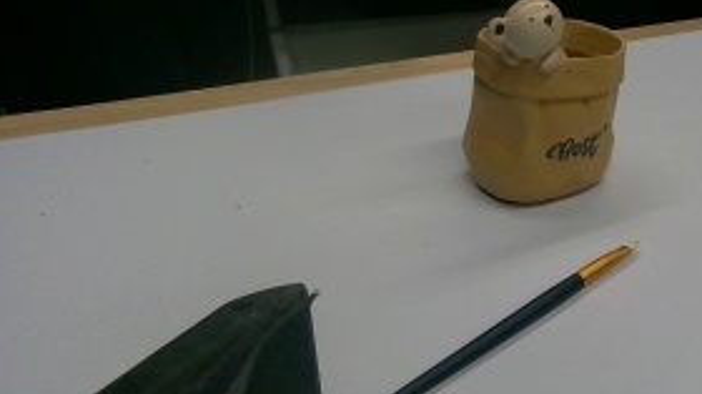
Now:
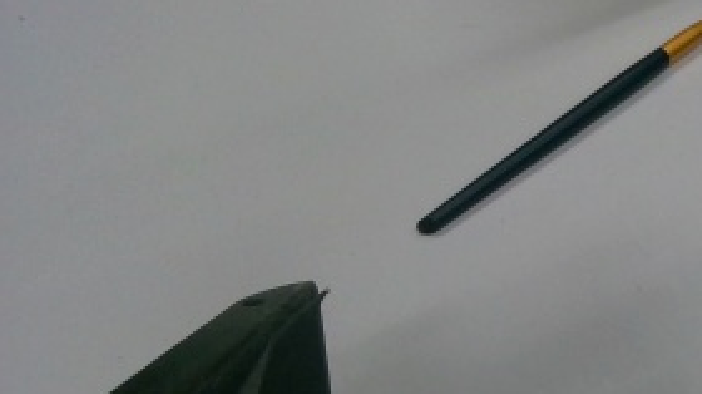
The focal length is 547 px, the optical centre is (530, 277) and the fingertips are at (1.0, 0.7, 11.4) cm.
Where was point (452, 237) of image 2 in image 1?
out of view
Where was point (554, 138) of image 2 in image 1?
[486, 344]
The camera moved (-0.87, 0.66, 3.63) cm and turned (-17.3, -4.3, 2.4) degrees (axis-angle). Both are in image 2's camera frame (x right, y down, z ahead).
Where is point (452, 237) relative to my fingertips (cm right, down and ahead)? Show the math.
Same point in image 1: out of view, so can't triangulate
Estimated depth ≈ 15.7 cm
Right of the camera = (x − centre x) × depth ÷ focal length = (452 − 530) × 15.7 ÷ 547 = -2.2 cm
Down from the camera = (y − centre y) × depth ÷ focal length = (237 − 277) × 15.7 ÷ 547 = -1.1 cm
From the fingertips = (right, down, depth) − fingertips = (-2.2, -1.1, 15.7) − (1.0, 0.7, 11.4) = (-3.2, -1.8, 4.3) cm
Is that point where the fingertips would close? no
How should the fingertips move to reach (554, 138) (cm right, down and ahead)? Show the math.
Same point in image 1: (486, 344)
Lens distortion: small
With the camera's turn undone = (486, 344) rotated by (17.3, 4.3, -2.4) degrees = (527, 178)
Disparity in y = 178 − 138 = 40 px
Pixels from centre = 178 − 277 = -99 px
Depth = (focal length × move down − pixels from centre × move ahead) ÷ disparity = (547 × 0.66 − (-99) × 3.63) ÷ 40 = (361.02 − (-359.37)) ÷ 40 = 720.39 ÷ 40 = 18.0 cm
Right of the camera = (x − centre x) × depth ÷ focal length = (554 − 530) × 18.0 ÷ 547 = 0.8 cm
Down from the camera = (y − centre y) × depth ÷ focal length = (138 − 277) × 18.0 ÷ 547 = -4.6 cm
From the fingertips = (right, down, depth) − fingertips = (0.8, -4.6, 18.0) − (1.0, 0.7, 11.4) = (-0.2, -5.3, 6.6) cm
Is that point where the fingertips would close? no
